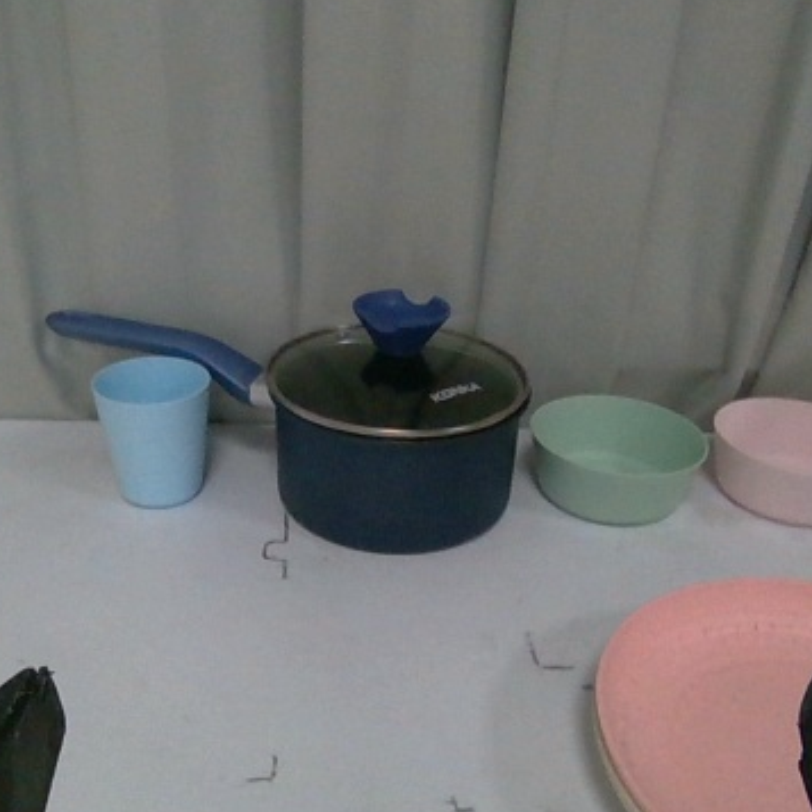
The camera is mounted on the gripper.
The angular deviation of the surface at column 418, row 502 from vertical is 6°.
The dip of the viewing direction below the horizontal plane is 26°.
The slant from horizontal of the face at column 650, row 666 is 35°.
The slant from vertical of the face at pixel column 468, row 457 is 6°.
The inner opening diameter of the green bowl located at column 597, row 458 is 10.8 cm.
